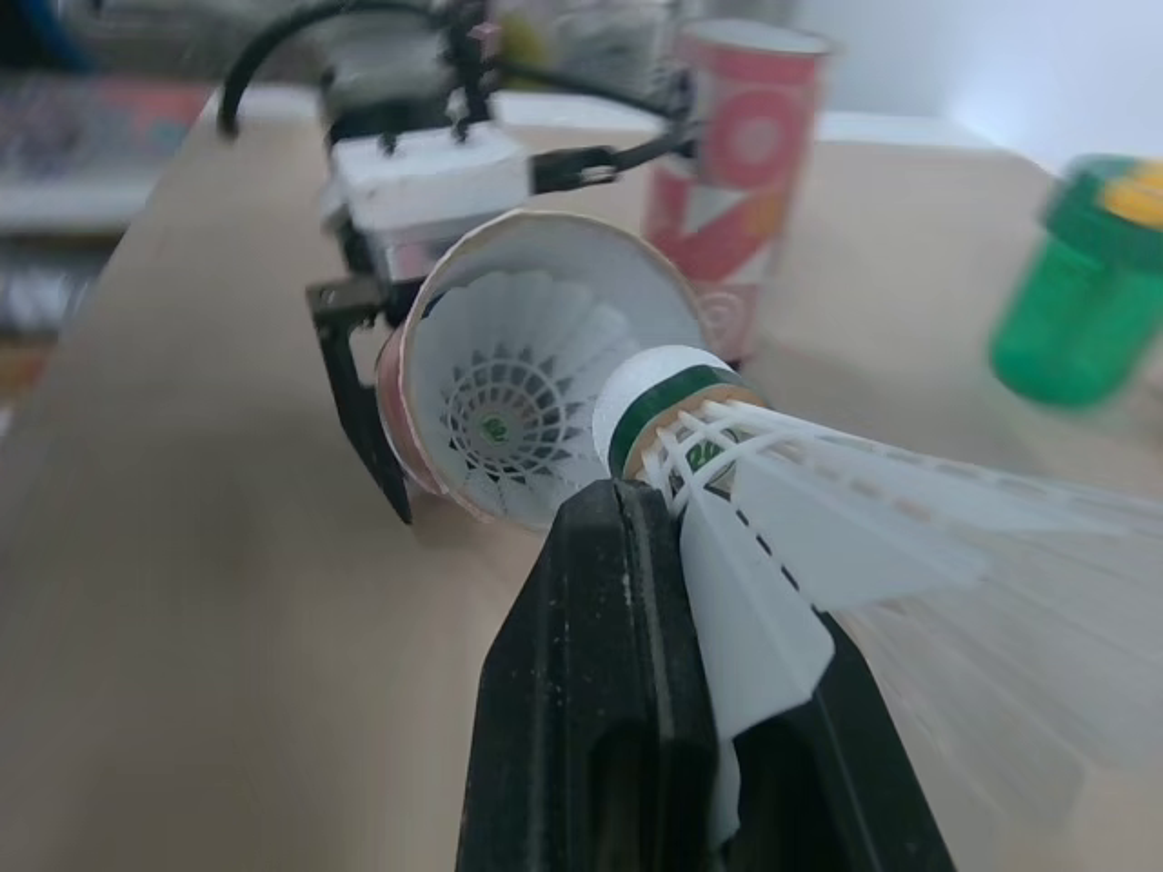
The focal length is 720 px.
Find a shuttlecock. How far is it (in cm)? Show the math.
Pixel: (535, 307)
Opposite edges: (434, 492), (620, 231)
Size in pixels = √((620 − 434)² + (492 − 231)²) = 320 px
Physical size ≈ 7.7 cm
Distance from the camera = focal length × physical size / size in pixels = 720 × 7.7 / 320 = 17.3 cm
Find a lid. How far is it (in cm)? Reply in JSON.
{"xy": [1103, 209], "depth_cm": 31.4}
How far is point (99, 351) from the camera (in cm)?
34.8
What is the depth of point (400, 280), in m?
0.209
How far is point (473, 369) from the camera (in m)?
0.181
